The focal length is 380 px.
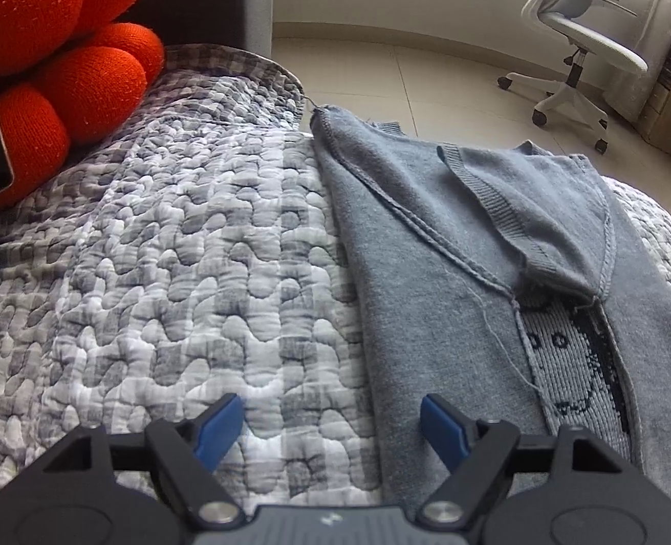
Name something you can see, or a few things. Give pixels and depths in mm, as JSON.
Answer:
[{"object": "grey sweater", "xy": [438, 267], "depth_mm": 218}]

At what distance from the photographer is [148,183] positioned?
275 mm

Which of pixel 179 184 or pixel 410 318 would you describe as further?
pixel 179 184

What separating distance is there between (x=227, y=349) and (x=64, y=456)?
114 millimetres

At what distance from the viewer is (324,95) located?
4.207 feet

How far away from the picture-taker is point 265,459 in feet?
0.498

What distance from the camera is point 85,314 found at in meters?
0.192

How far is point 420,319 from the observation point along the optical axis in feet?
0.629

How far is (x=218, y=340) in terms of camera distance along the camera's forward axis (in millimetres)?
184

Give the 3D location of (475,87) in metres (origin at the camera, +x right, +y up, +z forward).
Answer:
(0.622, 0.841, 1.492)

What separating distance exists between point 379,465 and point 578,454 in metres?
0.101

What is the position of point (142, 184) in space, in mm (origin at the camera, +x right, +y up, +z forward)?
(-154, 74, 276)

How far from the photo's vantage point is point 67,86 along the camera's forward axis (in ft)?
0.870

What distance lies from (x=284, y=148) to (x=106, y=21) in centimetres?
27.6

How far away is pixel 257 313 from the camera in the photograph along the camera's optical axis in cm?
19.7

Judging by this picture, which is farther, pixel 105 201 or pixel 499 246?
pixel 105 201

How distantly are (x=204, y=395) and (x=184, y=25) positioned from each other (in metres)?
0.503
